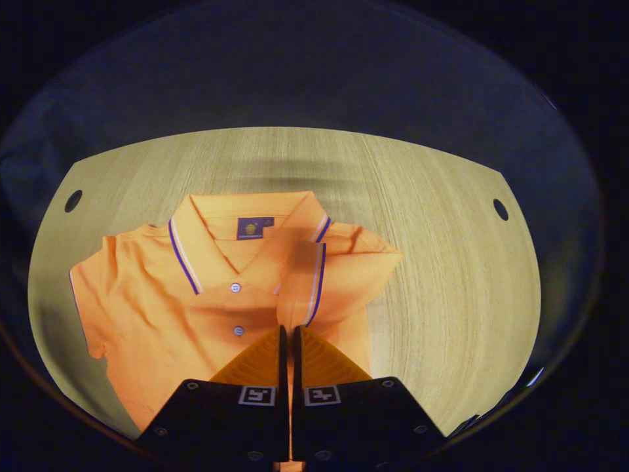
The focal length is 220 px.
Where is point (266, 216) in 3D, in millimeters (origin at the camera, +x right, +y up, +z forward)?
(-51, 24, 221)

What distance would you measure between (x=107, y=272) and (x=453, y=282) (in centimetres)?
42.3

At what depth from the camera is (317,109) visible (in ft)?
0.883

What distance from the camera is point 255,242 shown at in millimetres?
201

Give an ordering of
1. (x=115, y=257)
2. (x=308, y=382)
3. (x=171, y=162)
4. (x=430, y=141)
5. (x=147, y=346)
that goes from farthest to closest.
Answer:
(x=430, y=141) > (x=171, y=162) > (x=115, y=257) > (x=147, y=346) > (x=308, y=382)

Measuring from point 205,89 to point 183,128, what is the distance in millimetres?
105

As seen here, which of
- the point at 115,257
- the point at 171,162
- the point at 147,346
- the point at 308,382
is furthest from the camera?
the point at 171,162

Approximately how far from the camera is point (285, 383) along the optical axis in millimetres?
76

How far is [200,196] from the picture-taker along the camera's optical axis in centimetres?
21.5

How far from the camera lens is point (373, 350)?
6.99 inches

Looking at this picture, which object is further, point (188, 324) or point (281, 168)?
point (281, 168)

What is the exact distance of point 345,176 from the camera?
27.1cm

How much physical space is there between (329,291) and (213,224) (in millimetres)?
144

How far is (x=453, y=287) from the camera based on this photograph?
22.1 cm

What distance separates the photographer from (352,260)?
19.9cm

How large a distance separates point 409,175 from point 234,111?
11.54 inches

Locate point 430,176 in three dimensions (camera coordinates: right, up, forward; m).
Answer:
(0.199, 0.114, 0.305)

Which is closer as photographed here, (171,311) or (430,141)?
(171,311)

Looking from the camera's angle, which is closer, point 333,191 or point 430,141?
point 333,191

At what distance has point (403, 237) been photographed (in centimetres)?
24.1

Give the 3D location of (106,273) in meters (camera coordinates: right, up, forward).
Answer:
(-0.234, -0.048, 0.146)

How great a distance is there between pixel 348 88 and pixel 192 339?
392 mm

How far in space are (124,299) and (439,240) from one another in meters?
0.394
